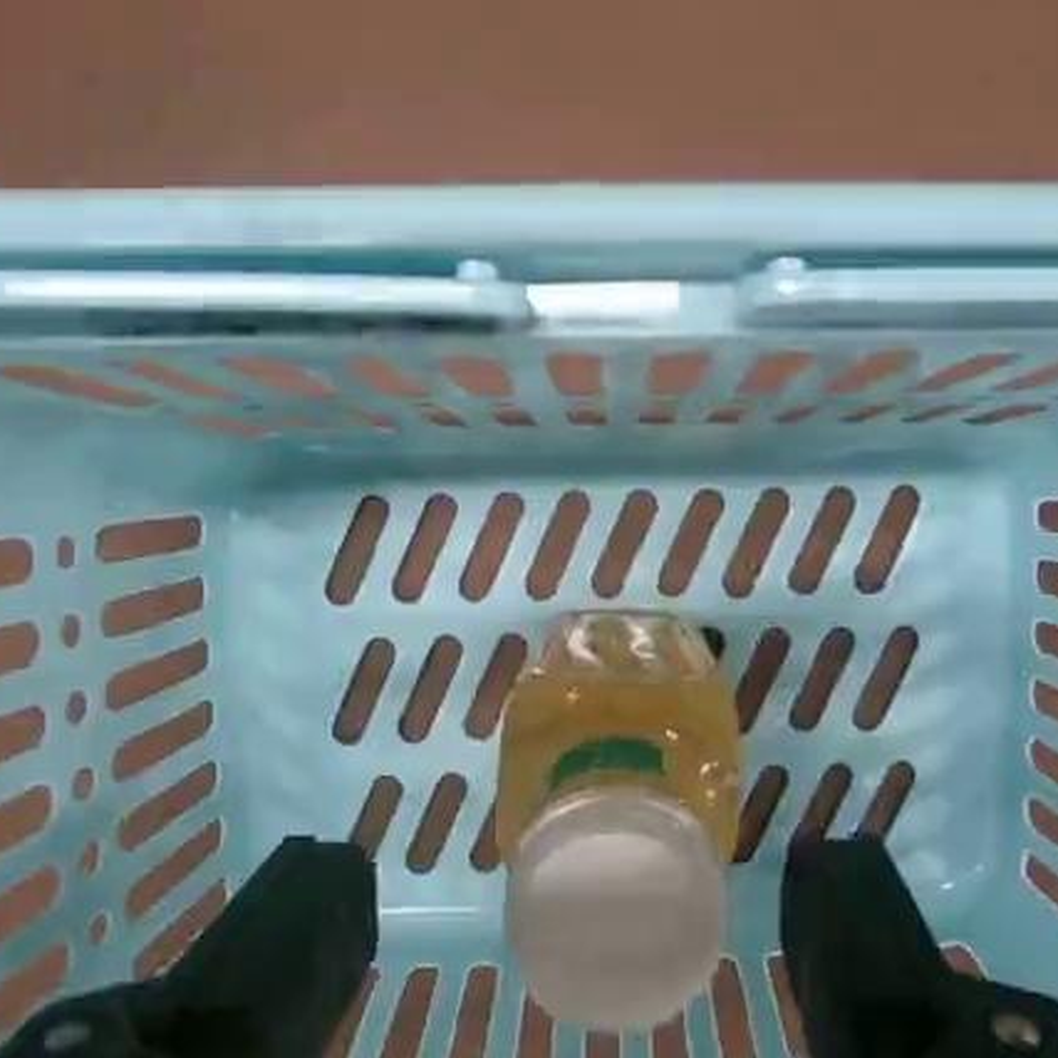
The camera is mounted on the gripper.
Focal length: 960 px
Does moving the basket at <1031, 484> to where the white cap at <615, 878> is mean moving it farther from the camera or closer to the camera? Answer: closer
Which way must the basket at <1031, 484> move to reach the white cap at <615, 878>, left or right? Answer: left
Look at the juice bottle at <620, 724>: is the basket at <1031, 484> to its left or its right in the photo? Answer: right
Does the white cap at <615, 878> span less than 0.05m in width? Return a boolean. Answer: True
